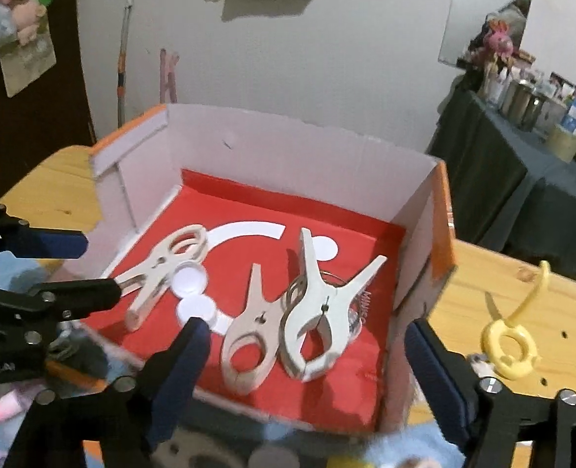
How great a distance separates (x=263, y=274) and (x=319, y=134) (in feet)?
0.441

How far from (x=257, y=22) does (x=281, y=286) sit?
1104 millimetres

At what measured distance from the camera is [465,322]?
0.815 feet

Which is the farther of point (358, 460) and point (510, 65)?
point (510, 65)

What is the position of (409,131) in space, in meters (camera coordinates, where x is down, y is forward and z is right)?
(-0.410, 1.084, 0.476)

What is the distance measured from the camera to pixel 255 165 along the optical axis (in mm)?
301

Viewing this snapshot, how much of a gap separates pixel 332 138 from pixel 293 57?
3.159 feet

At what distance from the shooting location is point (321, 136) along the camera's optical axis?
260 mm

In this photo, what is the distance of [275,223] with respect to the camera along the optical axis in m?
0.317

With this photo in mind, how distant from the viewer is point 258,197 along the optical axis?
1.057 feet

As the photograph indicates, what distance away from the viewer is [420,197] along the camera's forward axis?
25.7cm

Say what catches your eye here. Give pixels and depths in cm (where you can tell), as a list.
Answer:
- yellow scissors [509,341]: 22.4 cm
- table [568,321]

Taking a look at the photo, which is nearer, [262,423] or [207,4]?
[262,423]

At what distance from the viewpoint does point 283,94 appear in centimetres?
113.1

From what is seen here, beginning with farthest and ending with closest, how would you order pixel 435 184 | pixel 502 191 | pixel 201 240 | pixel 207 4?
1. pixel 207 4
2. pixel 502 191
3. pixel 201 240
4. pixel 435 184

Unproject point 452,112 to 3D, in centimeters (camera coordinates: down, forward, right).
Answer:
(-43.5, 89.7, 57.2)

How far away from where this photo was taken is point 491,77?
0.687 meters

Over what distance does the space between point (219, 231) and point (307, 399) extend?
0.602 ft
